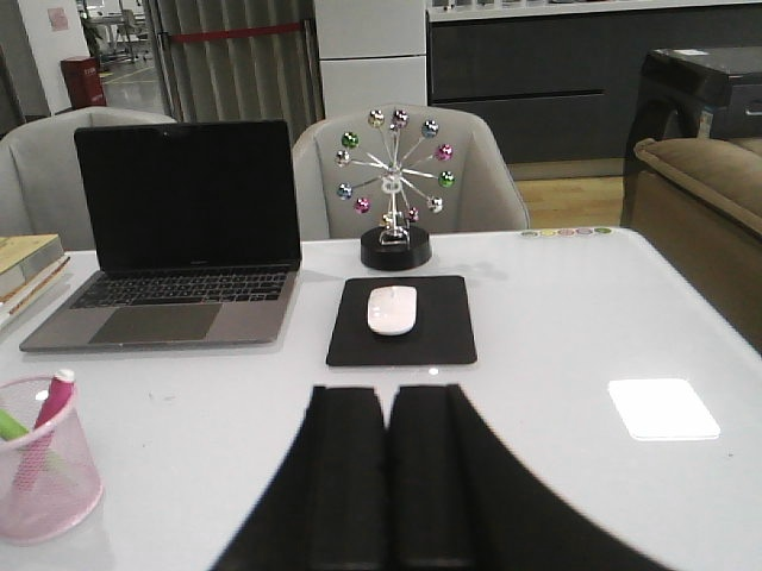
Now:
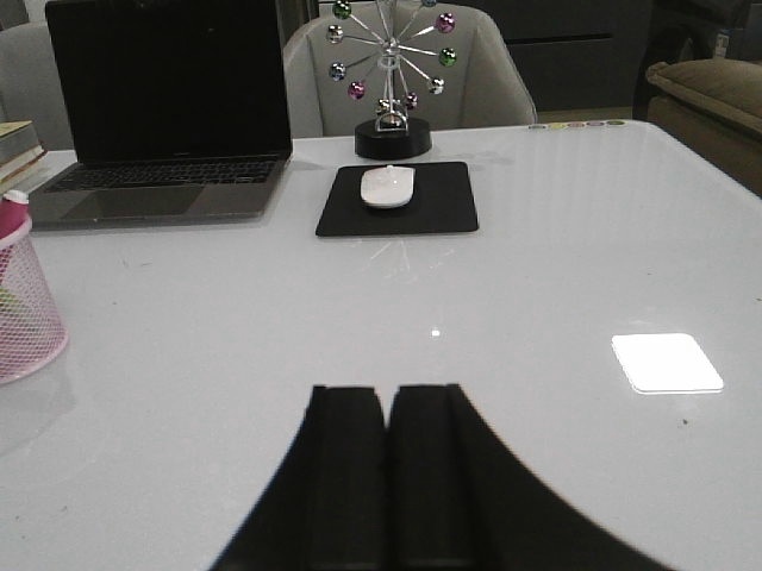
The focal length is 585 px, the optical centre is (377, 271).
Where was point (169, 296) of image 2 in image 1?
[194, 438]
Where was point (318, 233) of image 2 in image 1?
[328, 362]
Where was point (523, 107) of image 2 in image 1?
[515, 211]
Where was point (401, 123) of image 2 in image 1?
[403, 236]
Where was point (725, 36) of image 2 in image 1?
[709, 114]
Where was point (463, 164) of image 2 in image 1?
[461, 279]
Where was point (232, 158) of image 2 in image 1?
[246, 268]
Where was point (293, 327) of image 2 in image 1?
hidden
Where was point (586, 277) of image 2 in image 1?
[575, 422]
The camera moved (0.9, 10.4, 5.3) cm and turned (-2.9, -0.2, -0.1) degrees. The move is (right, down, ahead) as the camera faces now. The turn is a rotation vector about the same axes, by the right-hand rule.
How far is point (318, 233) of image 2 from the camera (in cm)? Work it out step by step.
Match in image 1: (328, 362)
Lens distortion: small
With the camera's turn undone = (328, 362) rotated by (2.9, 0.2, 0.1) degrees = (330, 332)
Disparity in y = 332 - 233 = 99 px
Pixels from centre = 332 - 271 = 61 px
Depth = (focal length · move down - pixels from centre · move ahead) / disparity = (585 · 10.4 - 61 · 5.3) / 99 = (6084 - 323.3) / 99 = 5760.7 / 99 = 58.2 cm
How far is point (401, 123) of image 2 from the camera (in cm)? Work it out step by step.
Match in image 1: (403, 236)
Lens distortion: small
With the camera's turn undone = (403, 236) rotated by (2.9, 0.2, 0.1) degrees = (405, 206)
Disparity in y = 206 - 123 = 83 px
Pixels from centre = 206 - 271 = -65 px
Depth = (focal length · move down - pixels from centre · move ahead) / disparity = (585 · 10.4 - (-65) · 5.3) / 83 = (6084 - (-344.5)) / 83 = 6428.5 / 83 = 77.5 cm
